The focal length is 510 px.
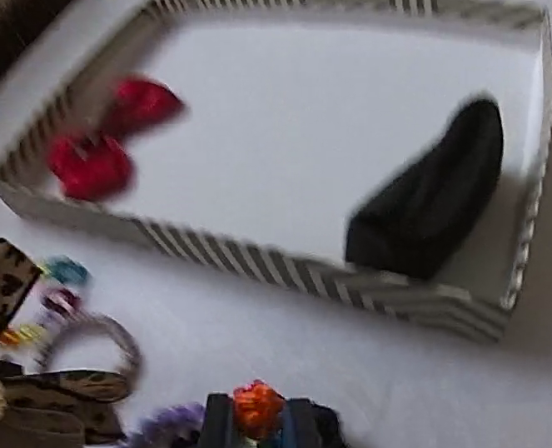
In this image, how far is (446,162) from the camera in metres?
0.211

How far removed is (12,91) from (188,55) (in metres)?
0.202

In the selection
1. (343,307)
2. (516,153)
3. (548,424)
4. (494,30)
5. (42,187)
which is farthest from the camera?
(42,187)

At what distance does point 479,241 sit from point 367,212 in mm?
73

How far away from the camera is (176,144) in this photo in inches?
12.91

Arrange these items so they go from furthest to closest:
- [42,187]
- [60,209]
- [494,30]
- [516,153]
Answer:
1. [42,187]
2. [494,30]
3. [60,209]
4. [516,153]

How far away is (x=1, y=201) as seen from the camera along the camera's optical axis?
34.9 cm

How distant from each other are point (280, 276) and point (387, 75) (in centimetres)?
16.5

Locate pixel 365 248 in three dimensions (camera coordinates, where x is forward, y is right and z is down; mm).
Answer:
(196, 35, 9)

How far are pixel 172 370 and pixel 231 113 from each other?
0.580 feet

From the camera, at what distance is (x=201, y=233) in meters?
0.231

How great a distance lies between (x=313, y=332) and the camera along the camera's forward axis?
0.225 m

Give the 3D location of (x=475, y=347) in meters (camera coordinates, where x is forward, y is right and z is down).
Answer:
(0.202, 0.086, 0.051)

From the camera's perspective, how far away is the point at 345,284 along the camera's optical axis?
0.700ft

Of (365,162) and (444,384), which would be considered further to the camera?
(365,162)

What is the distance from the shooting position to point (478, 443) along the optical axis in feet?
0.583

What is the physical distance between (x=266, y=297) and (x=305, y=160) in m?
0.089

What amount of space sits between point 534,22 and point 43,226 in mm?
356

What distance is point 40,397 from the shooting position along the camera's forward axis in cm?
16.5

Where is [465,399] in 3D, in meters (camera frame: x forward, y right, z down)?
(0.190, 0.079, 0.070)

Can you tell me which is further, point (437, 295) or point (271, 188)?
point (271, 188)

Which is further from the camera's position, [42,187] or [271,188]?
[42,187]

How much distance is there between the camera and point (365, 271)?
199 millimetres
